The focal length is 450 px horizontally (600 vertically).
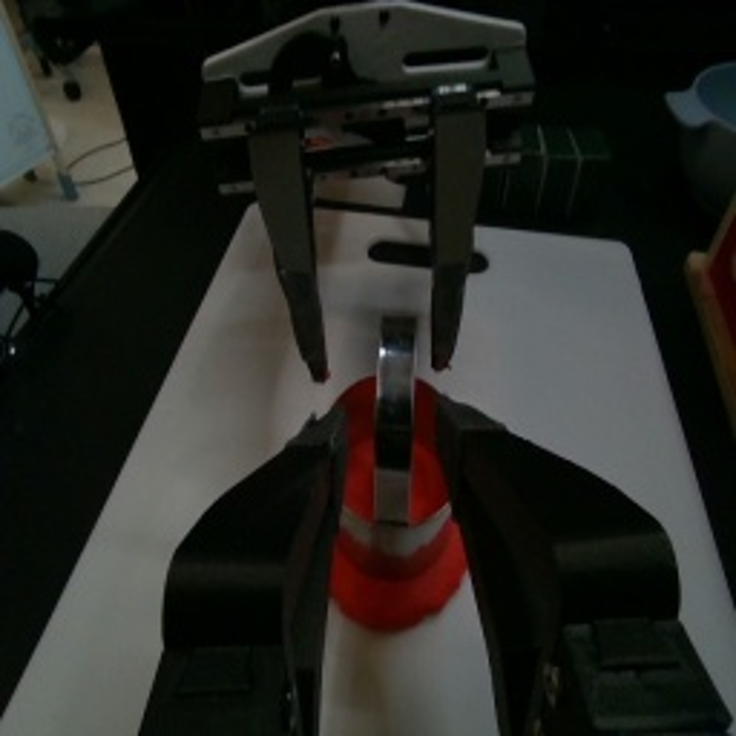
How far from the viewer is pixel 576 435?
0.752ft

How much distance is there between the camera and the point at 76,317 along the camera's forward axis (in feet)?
0.93

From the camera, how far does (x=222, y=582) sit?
0.07 metres

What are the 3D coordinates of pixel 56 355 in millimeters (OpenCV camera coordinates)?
(-184, -6, 266)

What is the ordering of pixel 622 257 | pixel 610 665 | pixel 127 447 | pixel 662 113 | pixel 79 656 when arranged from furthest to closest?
pixel 662 113
pixel 622 257
pixel 127 447
pixel 79 656
pixel 610 665

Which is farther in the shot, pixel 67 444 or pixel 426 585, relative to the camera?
pixel 67 444

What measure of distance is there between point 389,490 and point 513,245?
0.735 ft

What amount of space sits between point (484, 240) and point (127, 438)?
24.9 cm

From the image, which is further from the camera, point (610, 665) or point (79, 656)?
point (79, 656)

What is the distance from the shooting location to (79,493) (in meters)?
0.21

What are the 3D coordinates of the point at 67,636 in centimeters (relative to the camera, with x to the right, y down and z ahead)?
(-11.9, 8.1, 17.9)

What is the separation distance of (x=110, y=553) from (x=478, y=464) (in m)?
0.17

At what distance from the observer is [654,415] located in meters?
0.23

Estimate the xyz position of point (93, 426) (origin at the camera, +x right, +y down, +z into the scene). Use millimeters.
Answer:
(-144, 23, 236)

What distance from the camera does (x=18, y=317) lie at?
0.27 metres

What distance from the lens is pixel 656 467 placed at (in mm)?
218

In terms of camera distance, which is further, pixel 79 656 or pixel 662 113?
pixel 662 113

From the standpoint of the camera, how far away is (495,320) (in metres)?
0.28

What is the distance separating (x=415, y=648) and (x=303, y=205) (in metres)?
0.14

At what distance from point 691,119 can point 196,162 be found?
39.1cm

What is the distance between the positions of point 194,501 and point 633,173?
0.39 metres

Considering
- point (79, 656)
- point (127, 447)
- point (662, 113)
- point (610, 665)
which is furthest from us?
point (662, 113)

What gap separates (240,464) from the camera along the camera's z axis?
0.22 meters
